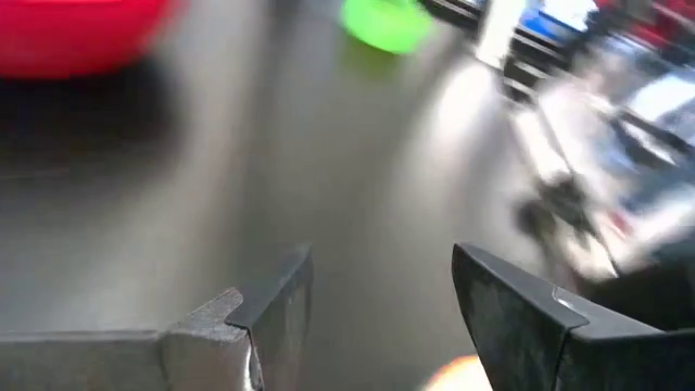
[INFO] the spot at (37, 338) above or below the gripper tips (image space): Below
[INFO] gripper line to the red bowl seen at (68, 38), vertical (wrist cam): Up by 7.6 cm
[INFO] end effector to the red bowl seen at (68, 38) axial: 14.6 cm
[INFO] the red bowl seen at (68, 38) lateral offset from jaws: Left by 19.0 cm
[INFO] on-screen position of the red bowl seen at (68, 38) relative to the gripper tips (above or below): Above
